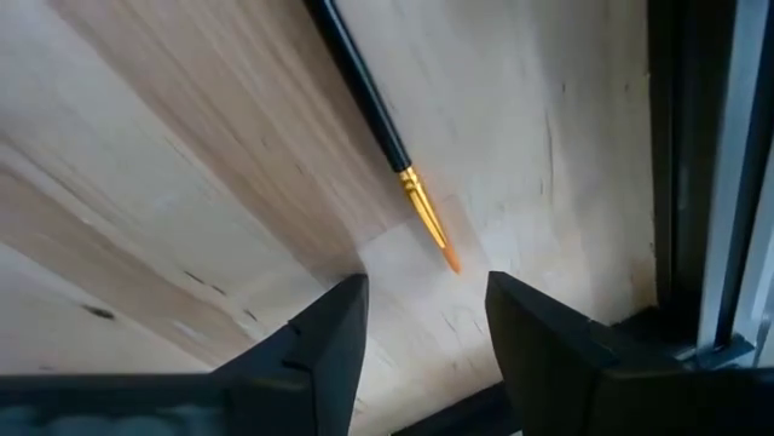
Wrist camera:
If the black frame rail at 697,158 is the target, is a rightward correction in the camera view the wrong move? no
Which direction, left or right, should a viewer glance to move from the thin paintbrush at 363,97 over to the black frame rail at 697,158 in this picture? right
